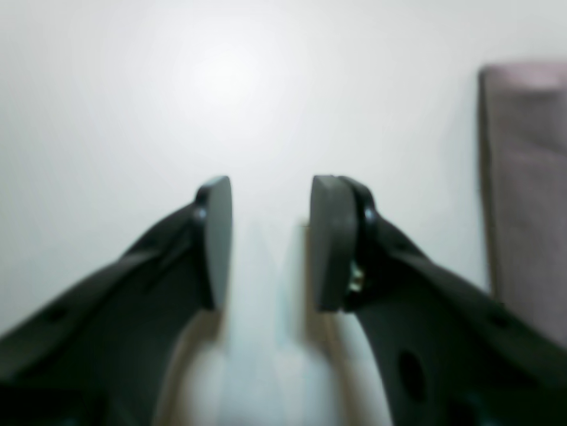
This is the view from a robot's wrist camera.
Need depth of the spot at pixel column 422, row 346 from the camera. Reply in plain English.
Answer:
I'd estimate 6.8 cm.
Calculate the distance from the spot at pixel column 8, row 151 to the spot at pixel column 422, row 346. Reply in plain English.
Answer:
I get 14.9 cm.
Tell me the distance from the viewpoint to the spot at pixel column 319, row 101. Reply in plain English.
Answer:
Its depth is about 13.3 cm.
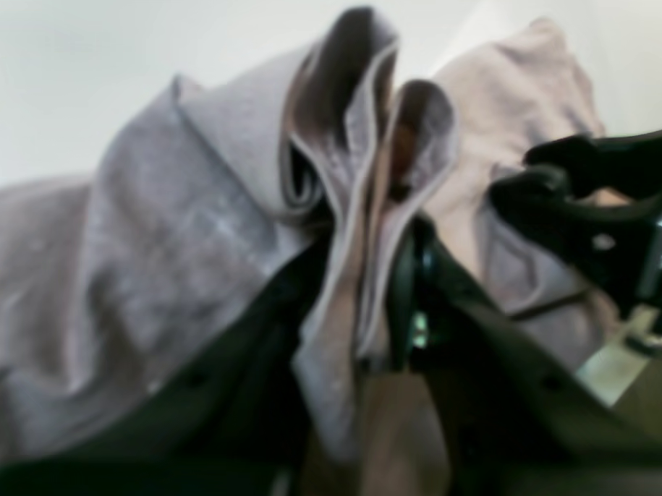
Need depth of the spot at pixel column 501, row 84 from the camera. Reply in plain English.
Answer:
I'd estimate 22.3 cm.
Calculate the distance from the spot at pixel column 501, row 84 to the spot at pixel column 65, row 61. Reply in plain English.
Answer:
I get 21.1 cm.
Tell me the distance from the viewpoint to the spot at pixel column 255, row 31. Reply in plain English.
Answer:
Its depth is about 18.9 cm.
